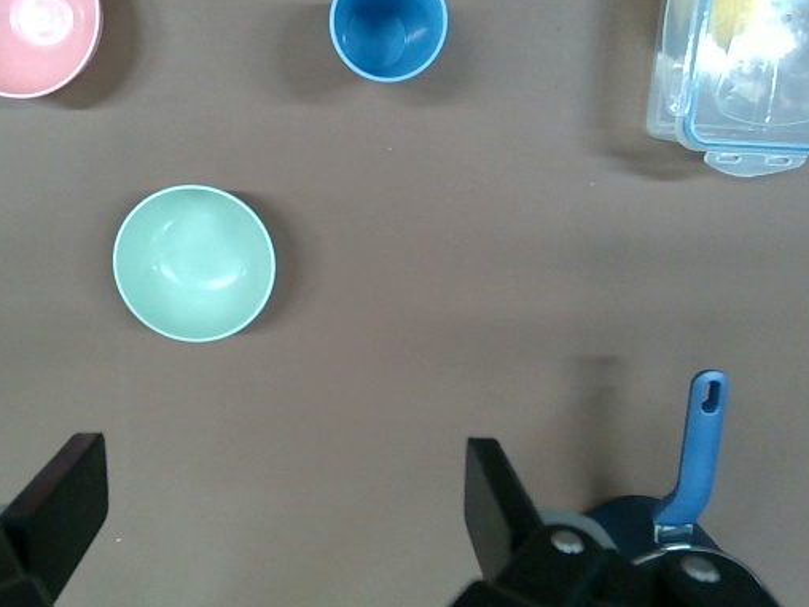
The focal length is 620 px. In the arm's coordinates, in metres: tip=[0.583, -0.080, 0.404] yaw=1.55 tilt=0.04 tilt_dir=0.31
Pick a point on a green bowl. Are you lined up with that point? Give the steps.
Green bowl: pixel (191, 255)
Spot straight below the gripper: (309, 223)
Error right in the image: about -0.108 m
Error up in the image: about -0.027 m
Image right, in the arm's axes = (cos(yaw), sin(yaw)) = (cos(1.55), sin(1.55)) = (0.021, 1.000)
Image up, in the arm's axes = (-sin(yaw), cos(yaw)) = (-1.000, 0.021)
Move = error right * image right + error up * image up = -0.108 * (0.021, 1.000) + (-0.027) * (-1.000, 0.021) = (0.025, -0.109) m
Target = tip + move = (0.583, -0.080) + (0.025, -0.109) = (0.608, -0.189) m
Distance to move = sqrt(0.025^2 + (-0.109)^2) = 0.112 m
Lined up (within 0.02 m)? 0.112 >= 0.02, so no
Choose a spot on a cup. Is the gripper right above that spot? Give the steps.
Cup: pixel (389, 13)
Spot straight below the gripper: (309, 223)
Error right in the image: about 0.071 m
Error up in the image: about 0.181 m
Image right, in the arm's axes = (cos(yaw), sin(yaw)) = (cos(1.55), sin(1.55)) = (0.021, 1.000)
Image up, in the arm's axes = (-sin(yaw), cos(yaw)) = (-1.000, 0.021)
Move = error right * image right + error up * image up = 0.071 * (0.021, 1.000) + 0.181 * (-1.000, 0.021) = (-0.180, 0.075) m
Target = tip + move = (0.583, -0.080) + (-0.180, 0.075) = (0.403, -0.005) m
Distance to move = sqrt((-0.180)^2 + 0.075^2) = 0.195 m
Lined up (within 0.02 m)? 0.195 >= 0.02, so no
